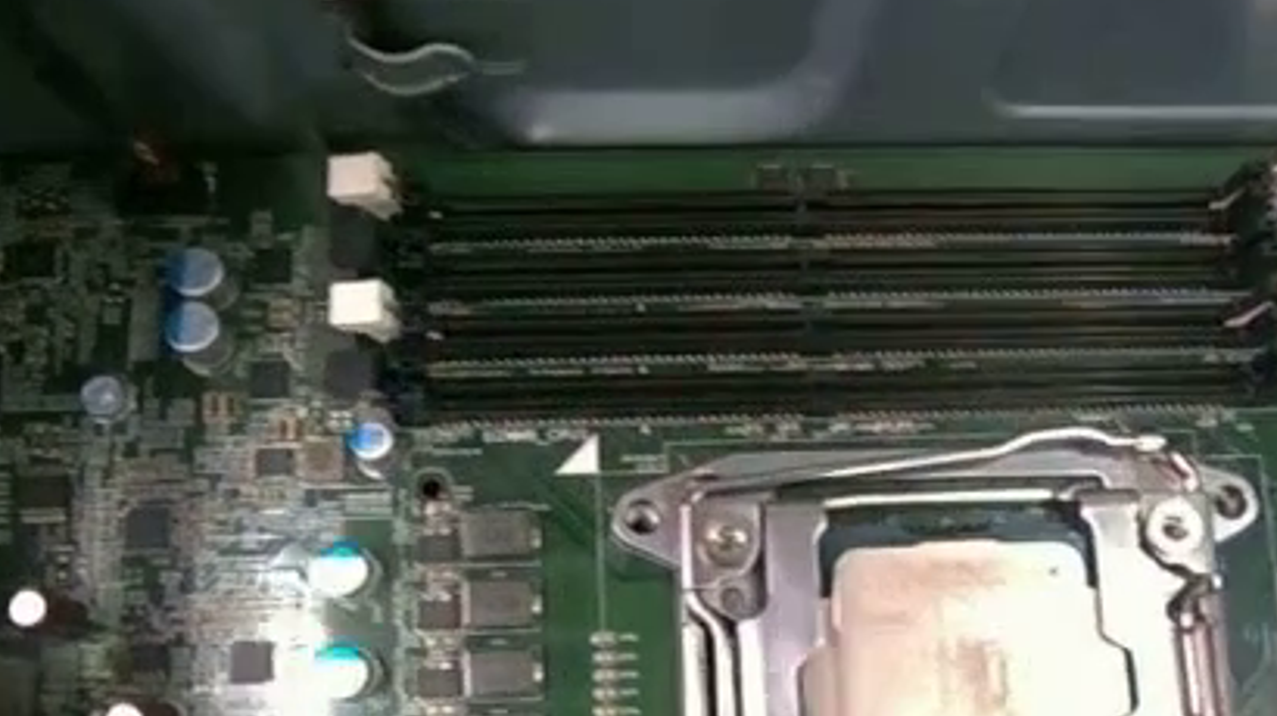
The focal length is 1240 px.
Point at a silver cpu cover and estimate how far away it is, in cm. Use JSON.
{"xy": [920, 677], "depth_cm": 18.1}
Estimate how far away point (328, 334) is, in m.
0.193
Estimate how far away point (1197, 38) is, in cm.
18.4
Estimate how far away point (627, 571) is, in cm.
19.0
